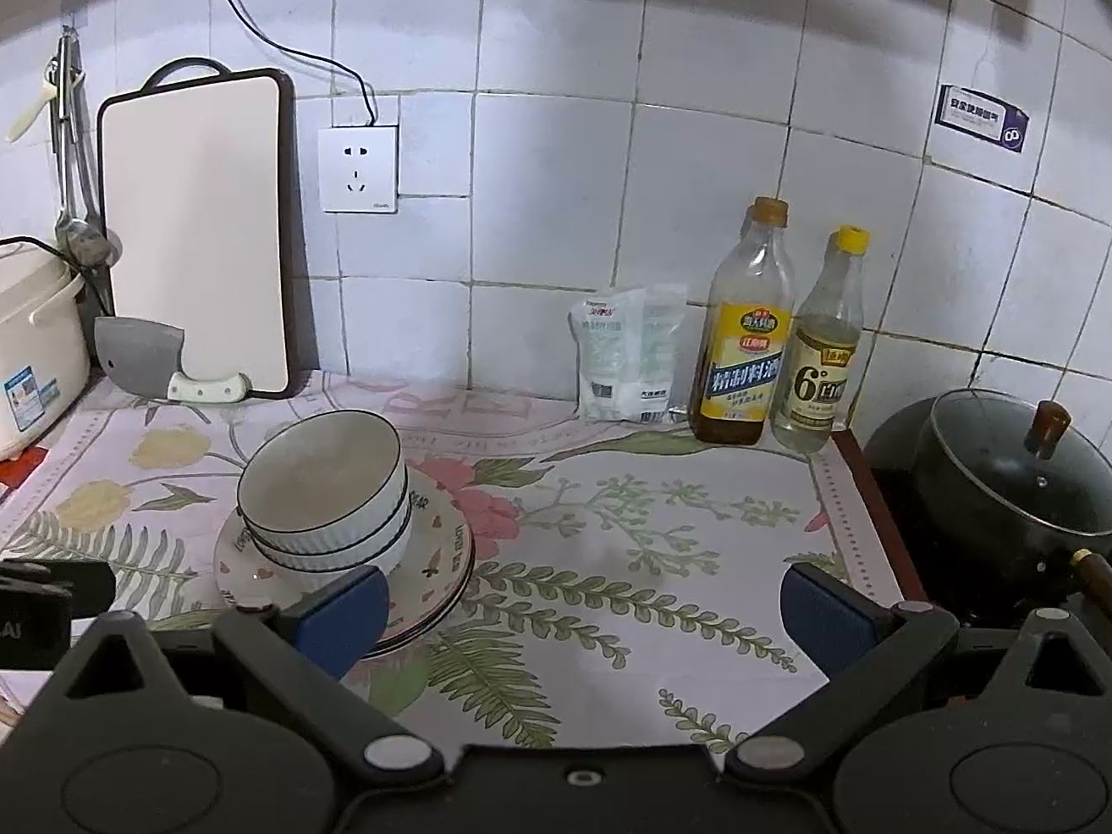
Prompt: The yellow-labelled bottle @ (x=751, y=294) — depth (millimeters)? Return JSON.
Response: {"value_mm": 587}

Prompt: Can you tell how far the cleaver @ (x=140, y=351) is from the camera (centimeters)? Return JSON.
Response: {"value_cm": 63.3}

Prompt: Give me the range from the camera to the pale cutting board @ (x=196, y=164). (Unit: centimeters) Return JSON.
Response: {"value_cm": 54.6}

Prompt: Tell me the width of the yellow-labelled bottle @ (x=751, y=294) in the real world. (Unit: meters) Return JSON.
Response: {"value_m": 0.082}

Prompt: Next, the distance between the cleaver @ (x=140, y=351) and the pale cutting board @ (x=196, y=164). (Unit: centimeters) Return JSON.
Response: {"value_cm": 24.5}

